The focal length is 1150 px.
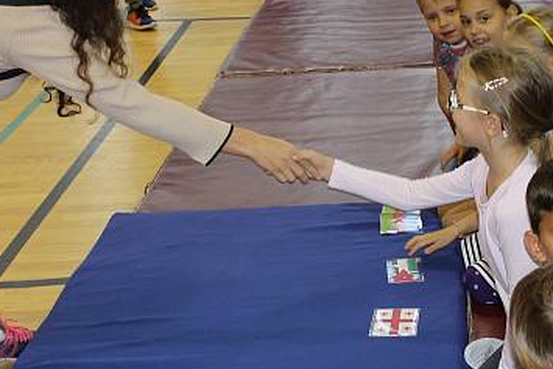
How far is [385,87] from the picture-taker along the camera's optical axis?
18.0 ft

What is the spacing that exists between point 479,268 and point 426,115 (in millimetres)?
1663

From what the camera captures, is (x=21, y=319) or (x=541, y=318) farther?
(x=21, y=319)

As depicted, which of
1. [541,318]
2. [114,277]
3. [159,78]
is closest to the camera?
[541,318]

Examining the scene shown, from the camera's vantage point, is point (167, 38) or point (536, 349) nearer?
point (536, 349)

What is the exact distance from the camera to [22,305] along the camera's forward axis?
4.21m

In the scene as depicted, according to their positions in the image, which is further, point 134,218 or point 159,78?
point 159,78

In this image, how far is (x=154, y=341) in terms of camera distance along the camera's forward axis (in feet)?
11.0

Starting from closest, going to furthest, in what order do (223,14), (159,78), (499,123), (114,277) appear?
(499,123), (114,277), (159,78), (223,14)

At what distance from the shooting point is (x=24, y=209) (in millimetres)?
5091

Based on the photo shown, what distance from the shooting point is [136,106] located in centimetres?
325

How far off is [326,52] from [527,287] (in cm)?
413

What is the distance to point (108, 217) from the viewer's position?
16.2 feet

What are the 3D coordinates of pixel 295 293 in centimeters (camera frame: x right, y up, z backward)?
(6, -33, -351)

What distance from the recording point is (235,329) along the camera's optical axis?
3.36 meters

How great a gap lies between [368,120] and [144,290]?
1767 millimetres

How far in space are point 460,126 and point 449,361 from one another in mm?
629

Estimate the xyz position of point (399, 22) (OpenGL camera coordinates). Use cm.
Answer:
(71, 93, -658)

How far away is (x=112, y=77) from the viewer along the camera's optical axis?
3.20m

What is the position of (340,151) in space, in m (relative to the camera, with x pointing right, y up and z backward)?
(0.26, 0.14, -4.73)

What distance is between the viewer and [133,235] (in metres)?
4.05

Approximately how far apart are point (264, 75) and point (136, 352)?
9.11 ft

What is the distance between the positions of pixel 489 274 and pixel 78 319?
1.26 m
